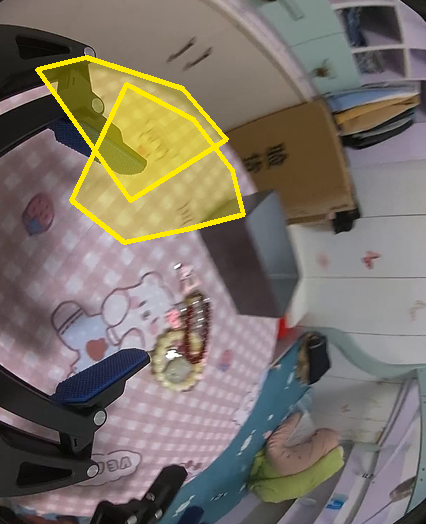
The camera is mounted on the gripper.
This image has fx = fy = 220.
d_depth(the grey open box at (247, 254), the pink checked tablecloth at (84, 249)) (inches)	3
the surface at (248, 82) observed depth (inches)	24
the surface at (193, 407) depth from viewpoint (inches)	9
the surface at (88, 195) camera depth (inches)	6
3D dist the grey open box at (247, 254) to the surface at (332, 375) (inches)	67
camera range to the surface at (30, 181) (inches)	5
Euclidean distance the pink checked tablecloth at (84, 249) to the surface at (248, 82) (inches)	33
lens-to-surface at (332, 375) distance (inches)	54
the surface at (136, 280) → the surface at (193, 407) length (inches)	7
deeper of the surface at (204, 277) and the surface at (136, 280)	surface at (204, 277)
